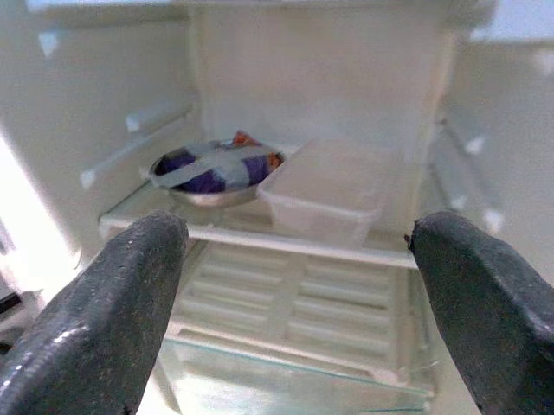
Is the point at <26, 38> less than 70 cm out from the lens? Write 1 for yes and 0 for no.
1
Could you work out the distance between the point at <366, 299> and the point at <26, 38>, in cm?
46 cm
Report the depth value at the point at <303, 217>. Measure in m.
0.33 m
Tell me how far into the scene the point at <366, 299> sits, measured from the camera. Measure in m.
0.47 m
